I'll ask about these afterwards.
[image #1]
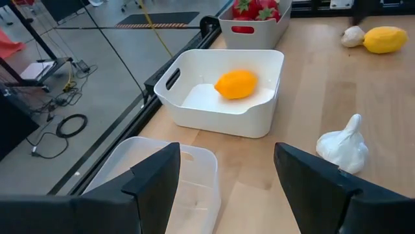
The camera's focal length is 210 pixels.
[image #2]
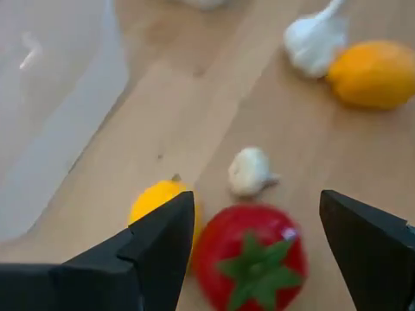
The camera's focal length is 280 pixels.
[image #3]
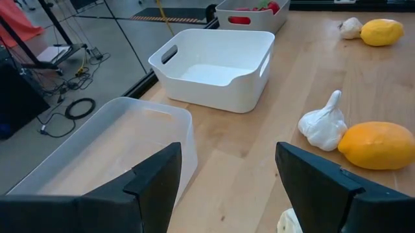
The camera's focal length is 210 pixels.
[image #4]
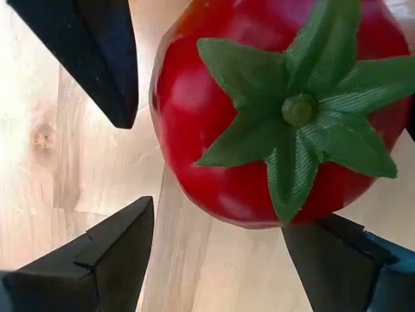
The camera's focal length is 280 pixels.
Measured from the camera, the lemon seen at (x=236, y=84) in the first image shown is 38 centimetres away.
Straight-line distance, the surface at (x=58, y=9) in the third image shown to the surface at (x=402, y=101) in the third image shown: 478 centimetres.
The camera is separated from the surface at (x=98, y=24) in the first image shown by 365 centimetres.
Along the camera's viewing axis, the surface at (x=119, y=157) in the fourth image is 12 centimetres out.
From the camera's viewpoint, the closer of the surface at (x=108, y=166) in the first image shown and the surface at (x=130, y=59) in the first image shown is the surface at (x=108, y=166) in the first image shown.
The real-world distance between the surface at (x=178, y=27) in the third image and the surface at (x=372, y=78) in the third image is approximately 292 centimetres.
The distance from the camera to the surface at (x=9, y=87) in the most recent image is 11 centimetres.
